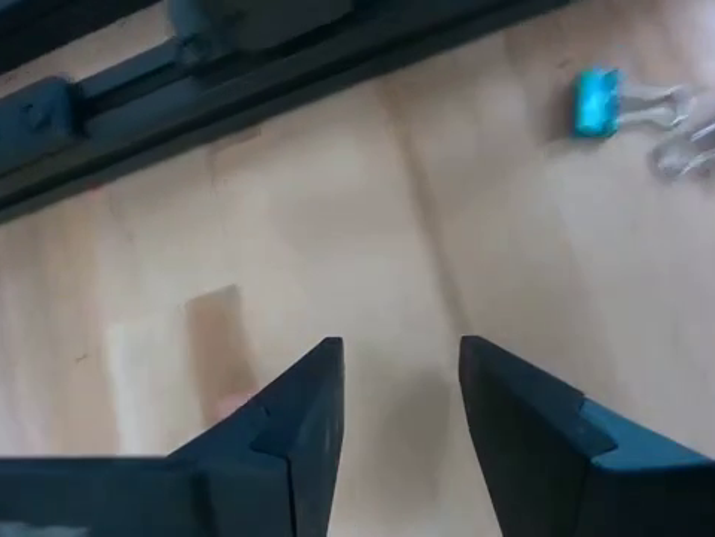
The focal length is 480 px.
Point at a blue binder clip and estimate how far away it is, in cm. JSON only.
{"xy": [608, 94], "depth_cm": 11.5}
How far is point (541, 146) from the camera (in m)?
0.121
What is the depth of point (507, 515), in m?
0.080
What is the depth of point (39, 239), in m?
0.156
